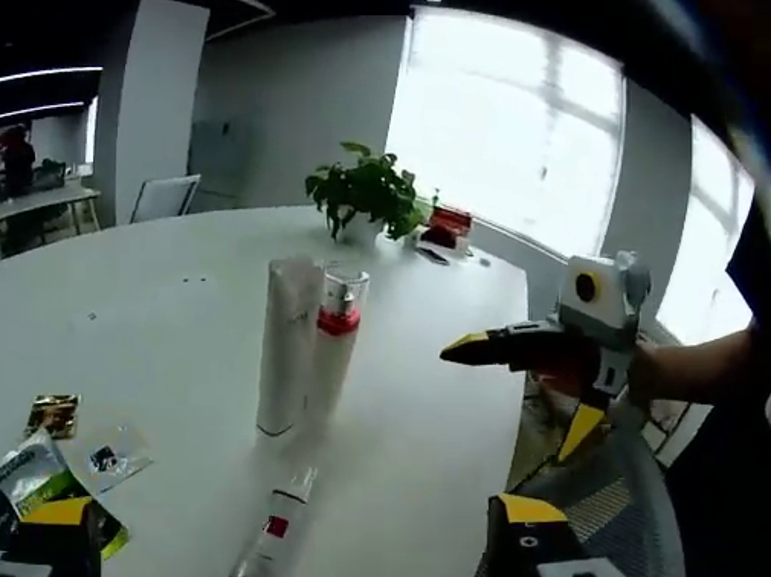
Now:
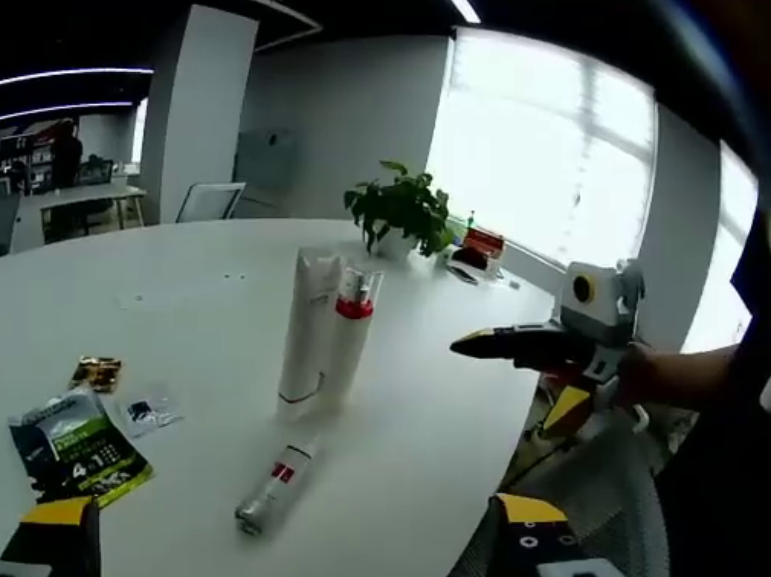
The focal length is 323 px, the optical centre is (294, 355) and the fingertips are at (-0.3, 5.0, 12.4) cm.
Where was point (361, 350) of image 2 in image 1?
[346, 366]
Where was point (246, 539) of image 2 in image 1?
out of view
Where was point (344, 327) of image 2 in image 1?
[327, 344]
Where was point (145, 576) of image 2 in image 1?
out of view
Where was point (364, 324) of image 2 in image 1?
[349, 338]
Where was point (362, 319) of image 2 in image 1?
[347, 334]
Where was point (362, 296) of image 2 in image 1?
[347, 307]
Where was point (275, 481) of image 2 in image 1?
[269, 537]
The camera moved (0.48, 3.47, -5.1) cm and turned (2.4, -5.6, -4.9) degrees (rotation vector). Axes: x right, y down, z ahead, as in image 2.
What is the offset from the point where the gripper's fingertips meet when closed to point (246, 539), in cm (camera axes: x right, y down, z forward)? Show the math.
In image 1: out of view, so can't triangulate
Depth by eye ≈ 22.6 cm
Right of the camera ≈ -3.8 cm
Down from the camera ≈ 14.7 cm
Offset = (right, down, depth) − fingertips = (-3.8, 14.7, 22.6) − (-0.3, 5.0, 12.4) = (-3.5, 9.7, 10.2) cm
Between the fingers? no
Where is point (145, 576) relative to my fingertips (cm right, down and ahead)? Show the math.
In image 1: out of view, so can't triangulate
Depth by eye ≈ 18.0 cm
Right of the camera ≈ -11.1 cm
Down from the camera ≈ 16.4 cm
Offset = (right, down, depth) − fingertips = (-11.1, 16.4, 18.0) − (-0.3, 5.0, 12.4) = (-10.8, 11.4, 5.6) cm
Between the fingers? no
